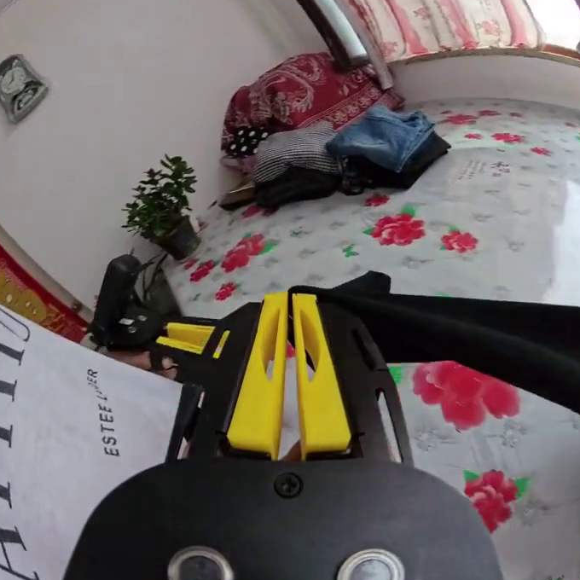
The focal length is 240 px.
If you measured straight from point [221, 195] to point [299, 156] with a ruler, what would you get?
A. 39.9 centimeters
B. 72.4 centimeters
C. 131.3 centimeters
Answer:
C
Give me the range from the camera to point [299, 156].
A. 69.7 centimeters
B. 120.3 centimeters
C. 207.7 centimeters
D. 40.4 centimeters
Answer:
B
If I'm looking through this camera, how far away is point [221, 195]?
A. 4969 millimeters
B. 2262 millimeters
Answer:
B
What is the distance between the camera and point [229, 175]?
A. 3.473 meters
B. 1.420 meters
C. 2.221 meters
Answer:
C
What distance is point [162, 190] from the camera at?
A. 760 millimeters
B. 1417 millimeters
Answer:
B
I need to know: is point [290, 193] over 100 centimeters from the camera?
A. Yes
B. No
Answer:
A
